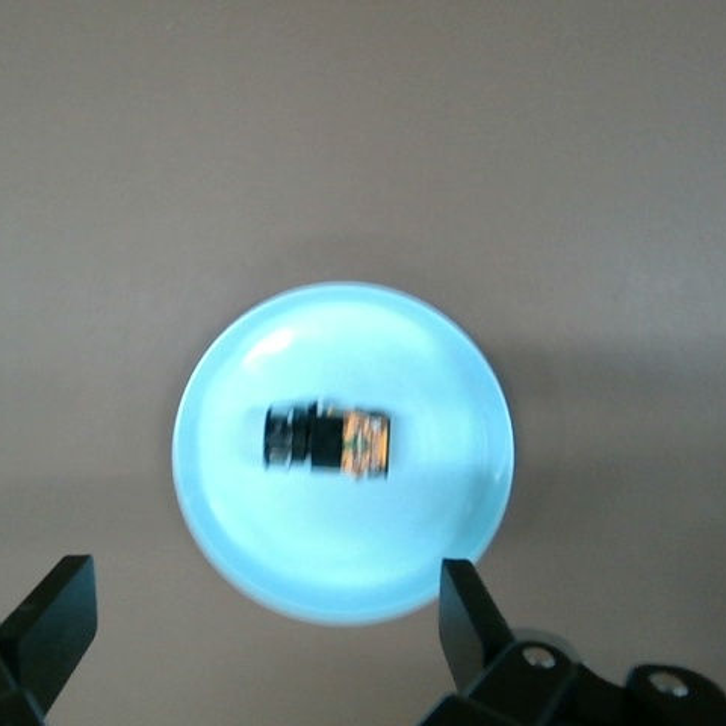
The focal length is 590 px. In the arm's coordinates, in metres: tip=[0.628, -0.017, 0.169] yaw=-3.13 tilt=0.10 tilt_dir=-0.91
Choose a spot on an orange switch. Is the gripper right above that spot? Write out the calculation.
Orange switch: at (330, 440)
Going straight down, the gripper lands at: (304, 474)
Error right in the picture ≈ 0.016 m
Error up in the picture ≈ 0.023 m
Picture right, in the arm's axes = (cos(yaw), sin(yaw)) = (cos(-3.13), sin(-3.13)) = (-1.000, -0.012)
Picture up, in the arm's axes = (-sin(yaw), cos(yaw)) = (0.012, -1.000)
Move = error right · picture right + error up · picture up = 0.016 · (-1.000, -0.012) + 0.023 · (0.012, -1.000) = (-0.016, -0.023) m
Goal = tip + move = (0.628, -0.017) + (-0.016, -0.023) = (0.612, -0.040) m
Length of the move = √((-0.016)² + (-0.023)²) = 0.028 m
Lined up (within 0.02 m)? 0.028 ≥ 0.02, so no
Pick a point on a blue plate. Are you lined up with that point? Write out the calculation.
Blue plate: at (269, 546)
Going straight down, the gripper lands at: (304, 474)
Error right in the picture ≈ -0.020 m
Error up in the picture ≈ -0.042 m
Picture right, in the arm's axes = (cos(yaw), sin(yaw)) = (cos(-3.13), sin(-3.13)) = (-1.000, -0.012)
Picture up, in the arm's axes = (-sin(yaw), cos(yaw)) = (0.012, -1.000)
Move = error right · picture right + error up · picture up = -0.020 · (-1.000, -0.012) + (-0.042) · (0.012, -1.000) = (0.019, 0.042) m
Goal = tip + move = (0.628, -0.017) + (0.019, 0.042) = (0.647, 0.025) m
Length of the move = √(0.019² + 0.042²) = 0.046 m
Lined up (within 0.02 m)? 0.046 ≥ 0.02, so no
